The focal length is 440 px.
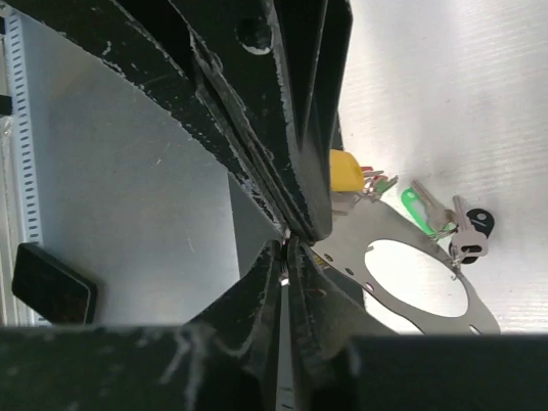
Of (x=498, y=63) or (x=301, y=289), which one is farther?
(x=498, y=63)

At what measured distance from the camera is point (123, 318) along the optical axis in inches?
21.39

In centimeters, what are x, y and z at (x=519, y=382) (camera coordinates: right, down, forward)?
(1.7, 1.2, 3.0)

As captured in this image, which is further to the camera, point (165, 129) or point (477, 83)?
point (165, 129)

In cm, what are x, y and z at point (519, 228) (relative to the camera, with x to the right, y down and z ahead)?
(18.2, 1.7, 31.9)

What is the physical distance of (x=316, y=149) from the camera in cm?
14.8

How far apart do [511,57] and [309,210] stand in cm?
26.7

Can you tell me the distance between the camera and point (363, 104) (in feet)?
1.24

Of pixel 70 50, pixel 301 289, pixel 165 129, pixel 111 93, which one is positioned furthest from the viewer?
pixel 70 50

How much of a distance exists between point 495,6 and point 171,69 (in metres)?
0.31

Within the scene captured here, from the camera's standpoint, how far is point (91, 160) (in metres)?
0.56

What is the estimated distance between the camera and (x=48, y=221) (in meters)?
0.62

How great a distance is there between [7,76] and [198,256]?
1.430 feet

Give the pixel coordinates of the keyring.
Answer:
(353,243)

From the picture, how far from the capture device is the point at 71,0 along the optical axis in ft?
0.29

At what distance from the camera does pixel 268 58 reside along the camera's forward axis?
0.324 feet

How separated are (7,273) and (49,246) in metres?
0.11

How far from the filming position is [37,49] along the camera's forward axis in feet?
2.02
